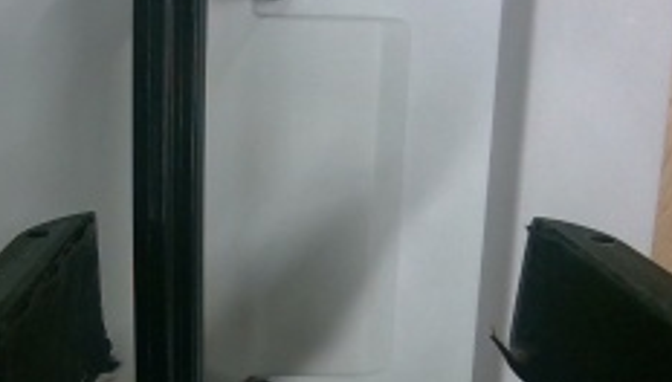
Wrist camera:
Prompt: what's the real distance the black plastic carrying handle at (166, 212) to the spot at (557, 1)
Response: The distance is about 4.0 inches.

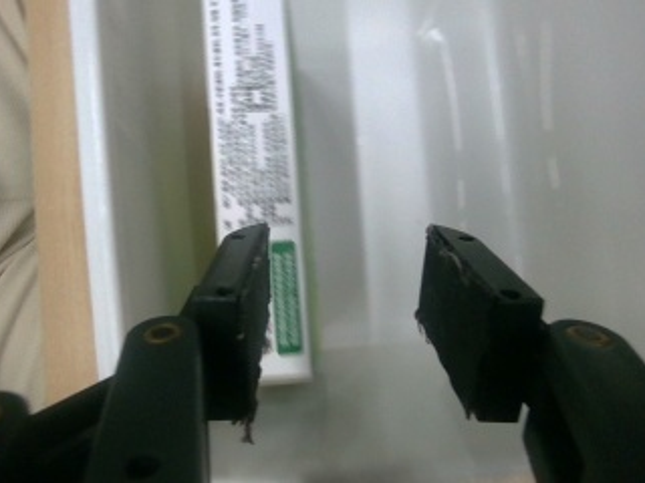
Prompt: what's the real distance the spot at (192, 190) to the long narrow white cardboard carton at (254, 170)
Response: The distance is about 4.2 inches.

